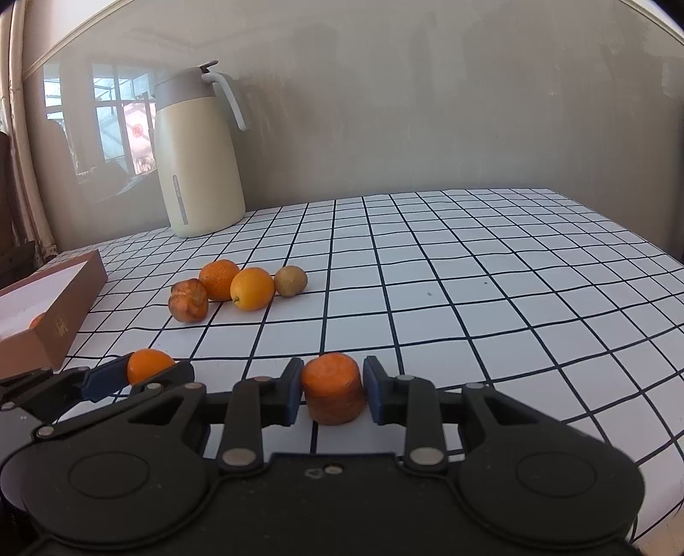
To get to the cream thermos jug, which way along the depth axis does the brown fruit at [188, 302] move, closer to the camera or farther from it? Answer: farther
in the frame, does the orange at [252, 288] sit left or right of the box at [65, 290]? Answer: right
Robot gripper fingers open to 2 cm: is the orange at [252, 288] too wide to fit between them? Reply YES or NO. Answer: YES
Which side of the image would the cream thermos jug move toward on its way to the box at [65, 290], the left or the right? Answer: left
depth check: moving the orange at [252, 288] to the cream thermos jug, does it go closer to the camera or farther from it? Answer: farther
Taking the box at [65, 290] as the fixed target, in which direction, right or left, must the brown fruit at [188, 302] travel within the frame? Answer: left
